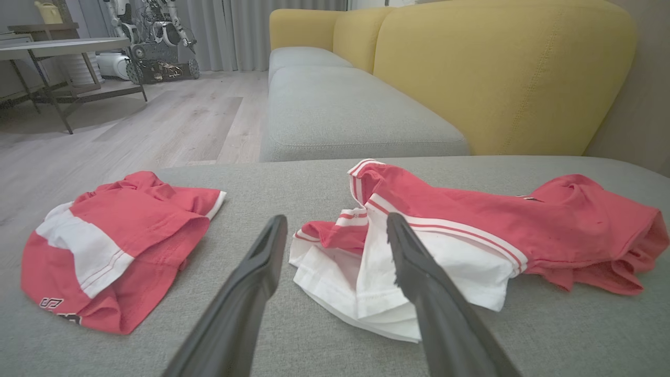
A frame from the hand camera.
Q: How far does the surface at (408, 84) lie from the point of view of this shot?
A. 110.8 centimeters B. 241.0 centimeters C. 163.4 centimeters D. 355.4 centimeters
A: A.
